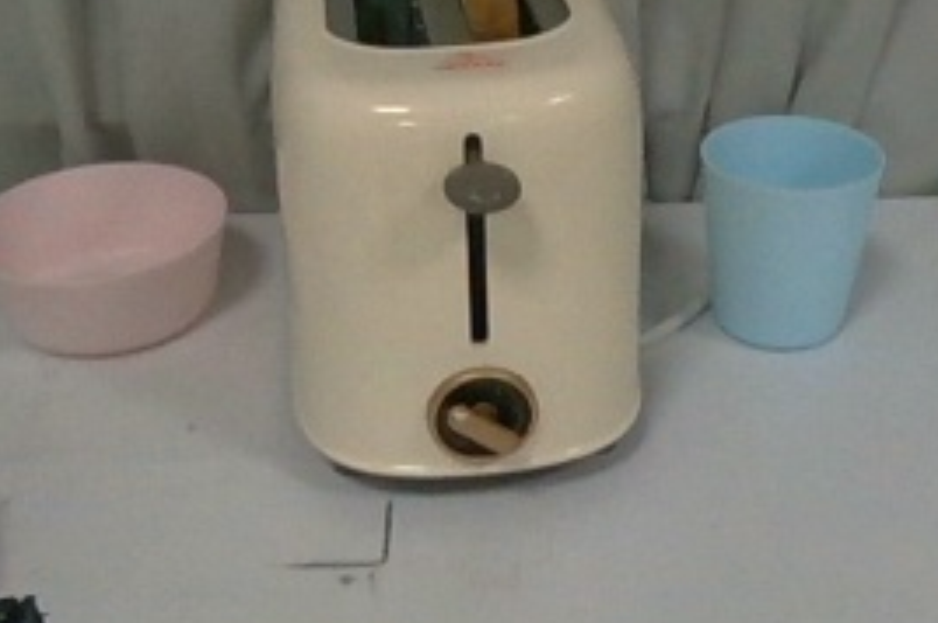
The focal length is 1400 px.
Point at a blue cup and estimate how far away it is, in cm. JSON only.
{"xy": [789, 250], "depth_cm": 57.6}
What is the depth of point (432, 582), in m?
0.480
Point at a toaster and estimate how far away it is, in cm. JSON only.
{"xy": [456, 173], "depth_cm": 44.1}
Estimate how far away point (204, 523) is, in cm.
51.2
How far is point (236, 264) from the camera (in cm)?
68.2
